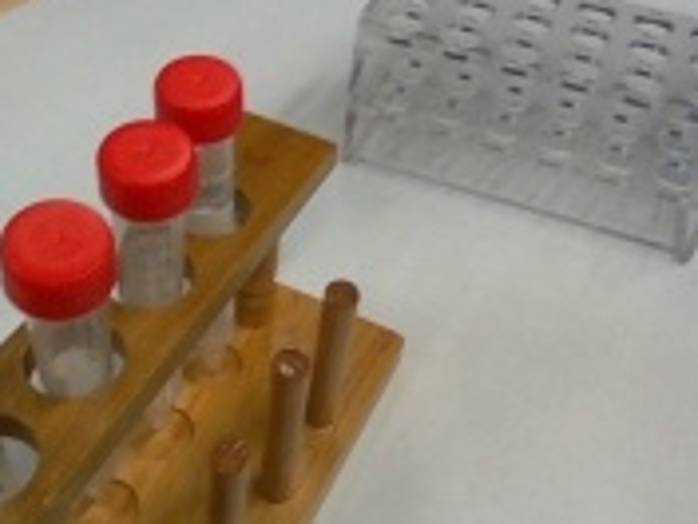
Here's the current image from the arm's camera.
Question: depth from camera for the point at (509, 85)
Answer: approx. 342 mm

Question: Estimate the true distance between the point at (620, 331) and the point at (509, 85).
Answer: approx. 104 mm

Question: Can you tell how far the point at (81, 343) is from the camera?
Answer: approx. 168 mm

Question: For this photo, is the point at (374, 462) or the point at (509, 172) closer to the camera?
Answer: the point at (374, 462)

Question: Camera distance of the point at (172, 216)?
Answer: approx. 179 mm

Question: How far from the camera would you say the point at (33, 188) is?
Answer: approx. 356 mm

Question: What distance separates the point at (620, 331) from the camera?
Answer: approx. 337 mm

